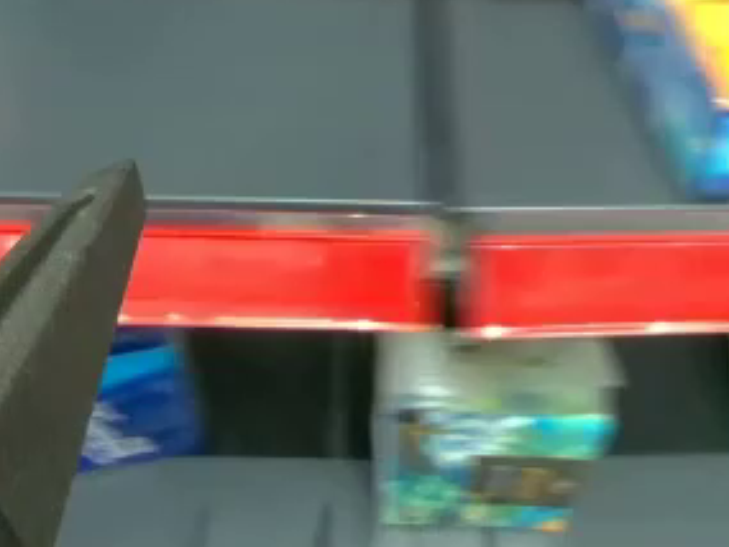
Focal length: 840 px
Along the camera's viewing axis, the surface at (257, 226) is 30 centimetres out.
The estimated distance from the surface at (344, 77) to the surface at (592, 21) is 12 centimetres.
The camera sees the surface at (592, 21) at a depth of 36 centimetres.
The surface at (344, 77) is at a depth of 34 centimetres.
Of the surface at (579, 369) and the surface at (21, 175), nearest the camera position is the surface at (21, 175).
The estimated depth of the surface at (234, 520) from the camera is 66 centimetres.
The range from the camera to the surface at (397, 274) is 30 centimetres.
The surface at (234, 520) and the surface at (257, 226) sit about 42 centimetres from each other.
